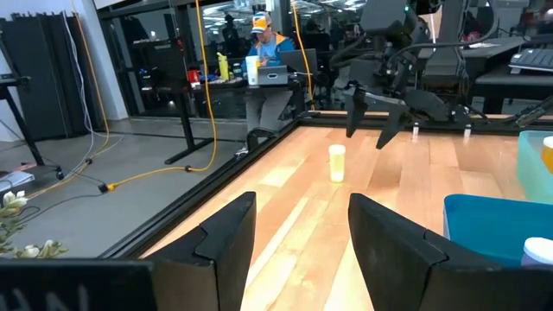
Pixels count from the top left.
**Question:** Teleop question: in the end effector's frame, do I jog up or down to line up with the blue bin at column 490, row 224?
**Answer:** down

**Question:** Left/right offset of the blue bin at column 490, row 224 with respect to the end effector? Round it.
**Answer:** 21 cm right

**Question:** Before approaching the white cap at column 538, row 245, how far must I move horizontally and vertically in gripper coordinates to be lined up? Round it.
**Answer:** 20 cm right; 9 cm down

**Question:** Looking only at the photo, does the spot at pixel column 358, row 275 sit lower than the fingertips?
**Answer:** yes

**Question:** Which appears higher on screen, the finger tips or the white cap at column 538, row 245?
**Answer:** the finger tips

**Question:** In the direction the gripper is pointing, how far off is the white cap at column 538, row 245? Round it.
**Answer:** ~9 cm

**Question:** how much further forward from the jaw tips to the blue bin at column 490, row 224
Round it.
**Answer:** ~16 cm

